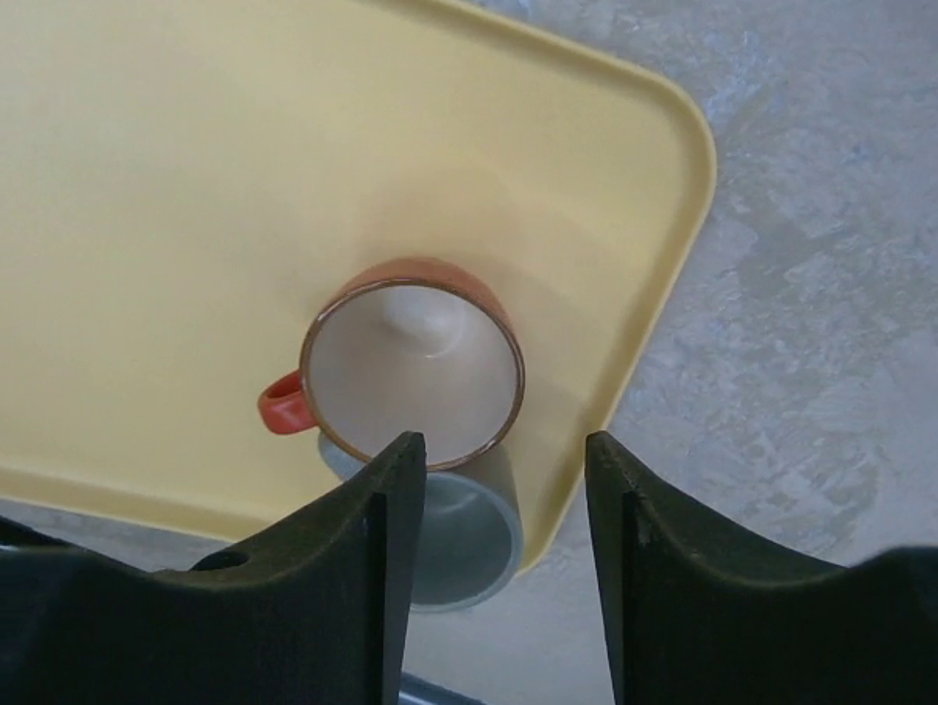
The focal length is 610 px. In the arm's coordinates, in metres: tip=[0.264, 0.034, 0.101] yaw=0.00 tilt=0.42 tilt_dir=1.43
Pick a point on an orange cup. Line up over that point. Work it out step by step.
Orange cup: pixel (413, 361)
Spot straight below the gripper: (496, 368)
Gap right in the picture ≈ -0.030 m
Gap up in the picture ≈ -0.020 m
Picture right, in the arm's axes = (cos(yaw), sin(yaw)) = (cos(0.00), sin(0.00)) = (1.000, 0.000)
Picture up, in the arm's axes = (-sin(yaw), cos(yaw)) = (0.000, 1.000)
Move = gap right × picture right + gap up × picture up = -0.030 × (1.000, 0.000) + (-0.020) × (0.000, 1.000) = (-0.030, -0.020) m
Goal = tip + move = (0.264, 0.034) + (-0.030, -0.020) = (0.234, 0.014) m
Length of the move = √((-0.030)² + (-0.020)²) = 0.036 m
Already lined up (within 0.02 m)? 0.036 ≥ 0.02, so no
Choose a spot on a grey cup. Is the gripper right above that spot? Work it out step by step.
Grey cup: pixel (468, 540)
Spot straight below the gripper: (496, 368)
Gap right in the picture ≈ -0.011 m
Gap up in the picture ≈ -0.089 m
Picture right, in the arm's axes = (cos(yaw), sin(yaw)) = (cos(0.00), sin(0.00)) = (1.000, 0.000)
Picture up, in the arm's axes = (-sin(yaw), cos(yaw)) = (0.000, 1.000)
Move = gap right × picture right + gap up × picture up = -0.011 × (1.000, 0.000) + (-0.089) × (0.000, 1.000) = (-0.011, -0.089) m
Goal = tip + move = (0.264, 0.034) + (-0.011, -0.089) = (0.253, -0.055) m
Length of the move = √((-0.011)² + (-0.089)²) = 0.090 m
Lined up (within 0.02 m)? 0.090 ≥ 0.02, so no
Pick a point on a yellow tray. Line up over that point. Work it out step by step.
Yellow tray: pixel (187, 181)
Spot straight below the gripper: (496, 368)
Gap right in the picture ≈ -0.099 m
Gap up in the picture ≈ 0.047 m
Picture right, in the arm's axes = (cos(yaw), sin(yaw)) = (cos(0.00), sin(0.00)) = (1.000, 0.000)
Picture up, in the arm's axes = (-sin(yaw), cos(yaw)) = (0.000, 1.000)
Move = gap right × picture right + gap up × picture up = -0.099 × (1.000, 0.000) + 0.047 × (0.000, 1.000) = (-0.099, 0.047) m
Goal = tip + move = (0.264, 0.034) + (-0.099, 0.047) = (0.165, 0.081) m
Length of the move = √((-0.099)² + 0.047²) = 0.110 m
Already lined up (within 0.02 m)? 0.110 ≥ 0.02, so no
